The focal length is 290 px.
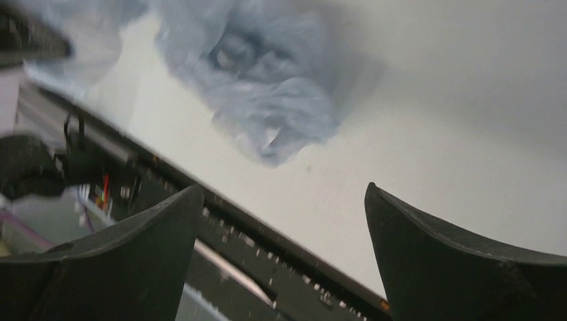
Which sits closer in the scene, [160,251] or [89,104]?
[160,251]

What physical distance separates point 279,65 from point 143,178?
31.0 cm

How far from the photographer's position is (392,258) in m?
0.112

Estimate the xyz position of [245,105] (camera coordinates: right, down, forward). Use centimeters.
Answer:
(-3.7, -4.9, 26.1)

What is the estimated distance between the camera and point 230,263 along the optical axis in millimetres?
384

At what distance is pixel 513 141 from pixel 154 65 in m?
0.449

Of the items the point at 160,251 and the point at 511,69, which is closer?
the point at 160,251

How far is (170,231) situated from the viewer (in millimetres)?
107

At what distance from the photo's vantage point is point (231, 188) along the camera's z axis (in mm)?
378

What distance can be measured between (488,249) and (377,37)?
0.263 meters

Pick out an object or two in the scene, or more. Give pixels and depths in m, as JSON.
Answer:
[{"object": "bag", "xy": [267, 80], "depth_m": 0.251}]

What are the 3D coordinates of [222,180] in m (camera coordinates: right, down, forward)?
(-0.085, 0.026, 0.384)

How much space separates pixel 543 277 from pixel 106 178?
545 mm

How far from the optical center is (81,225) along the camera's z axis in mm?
524

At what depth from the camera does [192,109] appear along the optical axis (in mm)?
400

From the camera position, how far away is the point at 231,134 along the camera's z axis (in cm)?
37.4

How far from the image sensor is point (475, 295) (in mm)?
64

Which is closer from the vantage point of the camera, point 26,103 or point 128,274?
point 128,274
